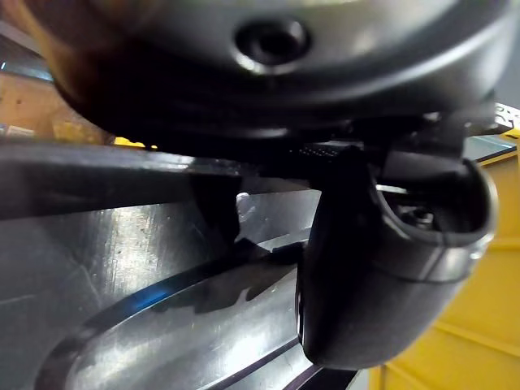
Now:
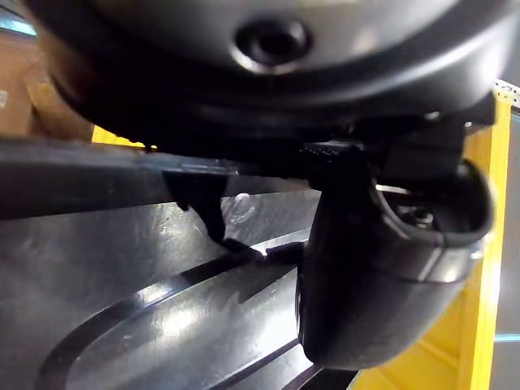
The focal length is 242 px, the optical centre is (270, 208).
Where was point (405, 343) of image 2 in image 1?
on the gripper
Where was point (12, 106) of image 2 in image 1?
hidden
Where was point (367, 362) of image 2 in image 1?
on the gripper
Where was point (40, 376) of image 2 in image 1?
on the gripper
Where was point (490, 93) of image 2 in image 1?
on the gripper
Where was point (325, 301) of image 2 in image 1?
on the gripper
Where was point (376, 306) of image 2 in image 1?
on the gripper
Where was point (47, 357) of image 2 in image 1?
on the gripper
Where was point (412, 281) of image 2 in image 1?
on the gripper
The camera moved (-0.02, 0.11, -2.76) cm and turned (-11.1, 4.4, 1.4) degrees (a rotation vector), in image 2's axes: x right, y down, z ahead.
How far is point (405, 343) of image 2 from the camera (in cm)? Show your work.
In image 1: it moves with the camera, so can't triangulate
Depth by eye ≈ 6.8 cm
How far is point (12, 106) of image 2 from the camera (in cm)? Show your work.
In image 1: hidden, so can't triangulate
Depth by eye ≈ 42.9 cm
